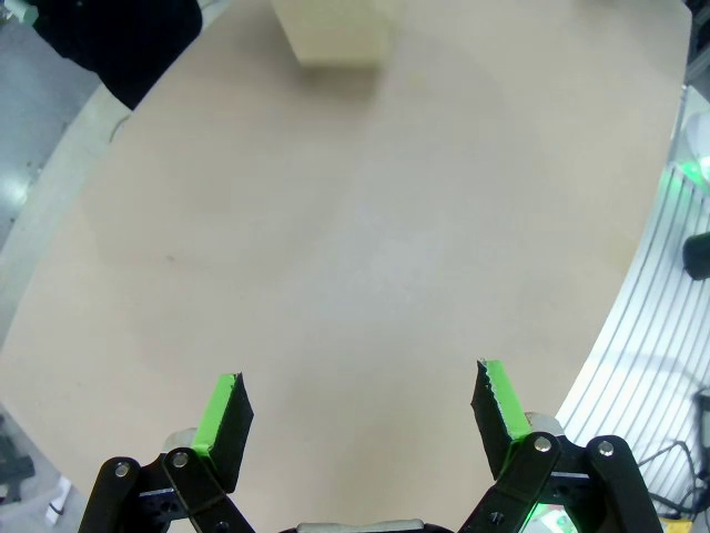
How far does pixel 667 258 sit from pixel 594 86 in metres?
0.33

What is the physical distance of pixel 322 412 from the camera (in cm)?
38.0

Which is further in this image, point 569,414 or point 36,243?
point 36,243

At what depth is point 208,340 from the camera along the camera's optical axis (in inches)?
15.33

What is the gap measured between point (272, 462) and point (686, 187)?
31.70 inches

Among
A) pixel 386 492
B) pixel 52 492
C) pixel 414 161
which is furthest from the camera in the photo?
pixel 52 492

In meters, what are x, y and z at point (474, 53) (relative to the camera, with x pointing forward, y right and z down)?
(0.439, 0.150, -0.274)

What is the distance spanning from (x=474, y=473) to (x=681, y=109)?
2.468 feet

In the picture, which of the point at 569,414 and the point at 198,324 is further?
the point at 569,414

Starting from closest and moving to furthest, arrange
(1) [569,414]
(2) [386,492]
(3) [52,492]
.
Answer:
(2) [386,492] < (1) [569,414] < (3) [52,492]

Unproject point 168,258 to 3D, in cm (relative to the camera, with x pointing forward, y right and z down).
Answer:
(40.1, -20.1, -1.5)

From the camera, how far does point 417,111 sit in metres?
0.42

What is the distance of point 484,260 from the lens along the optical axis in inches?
15.84

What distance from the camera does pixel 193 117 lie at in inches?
16.75

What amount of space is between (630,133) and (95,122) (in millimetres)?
1773

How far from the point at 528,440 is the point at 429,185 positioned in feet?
1.15

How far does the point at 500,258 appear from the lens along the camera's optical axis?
1.321 ft

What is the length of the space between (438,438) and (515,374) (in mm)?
102

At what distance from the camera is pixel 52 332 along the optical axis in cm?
38.9

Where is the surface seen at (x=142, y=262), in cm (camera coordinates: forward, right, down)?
(40.1, -23.3, -1.1)

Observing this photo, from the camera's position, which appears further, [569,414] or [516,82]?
[569,414]

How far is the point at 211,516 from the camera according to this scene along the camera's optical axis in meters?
0.07

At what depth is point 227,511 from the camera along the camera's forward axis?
76mm
